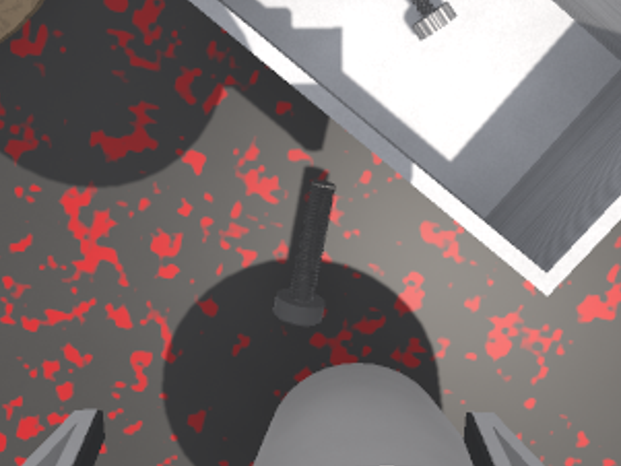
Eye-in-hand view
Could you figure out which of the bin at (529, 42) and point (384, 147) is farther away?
The bin at (529, 42).
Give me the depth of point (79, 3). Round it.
19 centimeters.
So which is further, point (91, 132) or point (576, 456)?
Point (576, 456).
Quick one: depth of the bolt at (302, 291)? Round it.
20 centimeters.
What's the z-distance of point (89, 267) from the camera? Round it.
21 centimeters.
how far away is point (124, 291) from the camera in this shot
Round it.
22 centimeters.
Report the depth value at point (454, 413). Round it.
23 centimeters.
